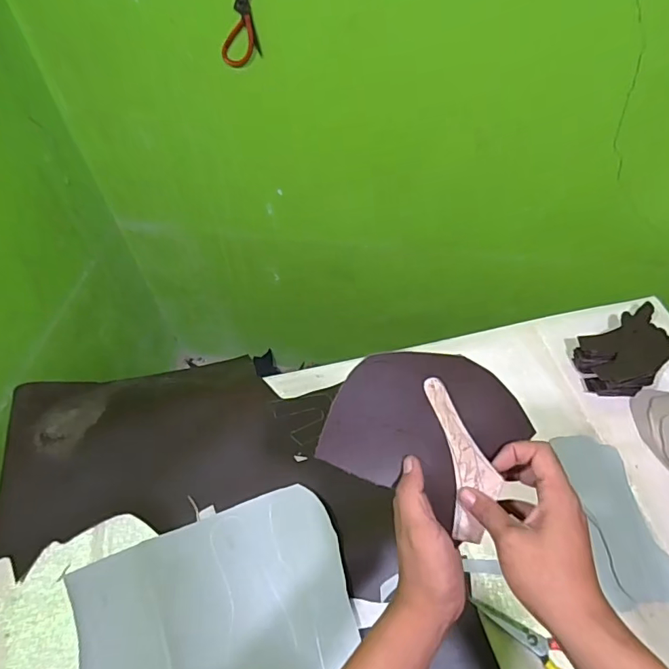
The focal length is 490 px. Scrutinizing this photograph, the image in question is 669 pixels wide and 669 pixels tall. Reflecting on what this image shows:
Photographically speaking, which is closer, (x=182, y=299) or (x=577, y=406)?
(x=577, y=406)

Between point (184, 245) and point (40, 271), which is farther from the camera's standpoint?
point (184, 245)

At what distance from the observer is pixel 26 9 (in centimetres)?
85.9

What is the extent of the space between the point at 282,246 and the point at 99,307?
48.6cm

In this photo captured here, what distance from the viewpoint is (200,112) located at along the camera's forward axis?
0.97m

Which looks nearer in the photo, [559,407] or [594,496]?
[594,496]

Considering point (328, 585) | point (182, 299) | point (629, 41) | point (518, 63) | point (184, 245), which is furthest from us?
point (182, 299)

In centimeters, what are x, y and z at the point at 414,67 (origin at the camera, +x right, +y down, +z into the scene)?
(14.8, -49.8, 92.3)

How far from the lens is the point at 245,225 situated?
1.21 meters

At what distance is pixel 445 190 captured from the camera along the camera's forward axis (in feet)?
3.46

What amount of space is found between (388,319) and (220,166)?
631mm

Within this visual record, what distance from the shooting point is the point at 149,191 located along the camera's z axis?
114.5cm

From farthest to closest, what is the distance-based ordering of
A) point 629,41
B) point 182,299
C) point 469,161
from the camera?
point 182,299
point 469,161
point 629,41

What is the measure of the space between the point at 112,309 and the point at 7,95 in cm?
54.6

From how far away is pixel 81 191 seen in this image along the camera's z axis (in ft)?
3.58

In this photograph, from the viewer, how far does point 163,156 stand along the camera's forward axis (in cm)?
106.0

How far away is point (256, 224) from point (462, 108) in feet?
1.73

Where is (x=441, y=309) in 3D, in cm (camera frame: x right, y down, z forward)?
(29.3, -7.0, 135.1)

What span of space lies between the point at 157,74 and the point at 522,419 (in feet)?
2.95

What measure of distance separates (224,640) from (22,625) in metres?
0.27

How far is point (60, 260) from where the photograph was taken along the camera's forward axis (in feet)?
3.50

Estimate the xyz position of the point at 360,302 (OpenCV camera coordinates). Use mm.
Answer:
(74, -91, 1391)

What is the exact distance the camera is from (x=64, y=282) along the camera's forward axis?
108.9 centimetres
